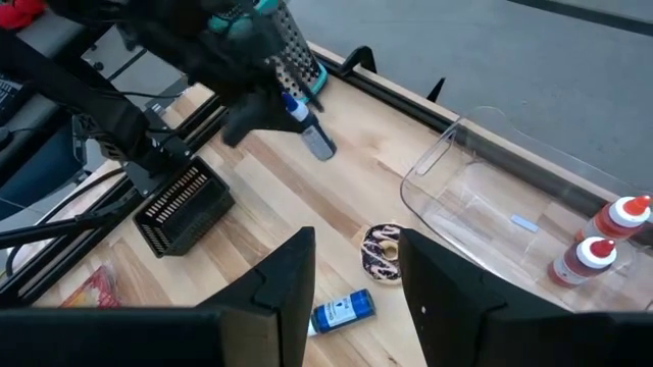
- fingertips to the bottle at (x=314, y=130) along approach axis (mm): 341
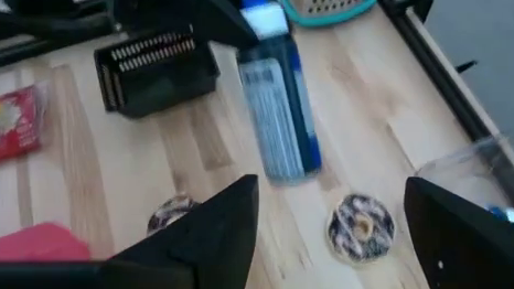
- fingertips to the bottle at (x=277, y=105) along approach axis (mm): 89
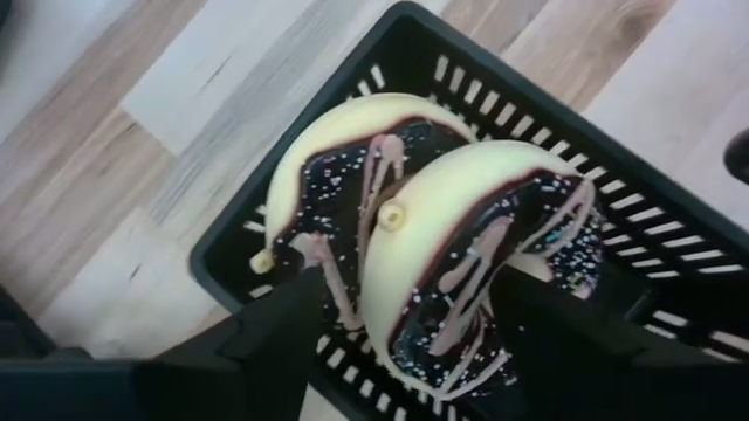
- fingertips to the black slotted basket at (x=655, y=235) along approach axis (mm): 18
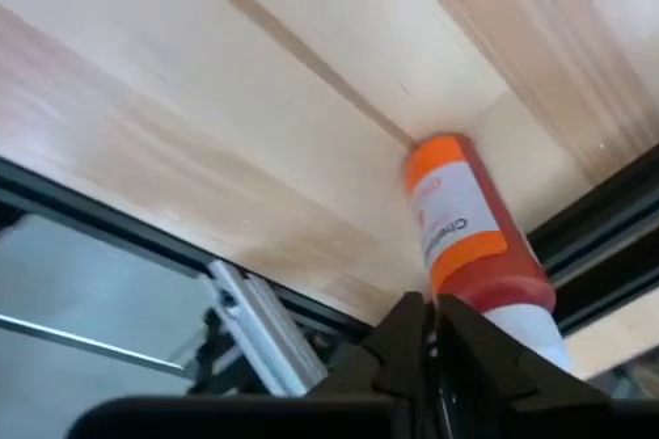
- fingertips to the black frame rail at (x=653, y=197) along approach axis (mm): 88
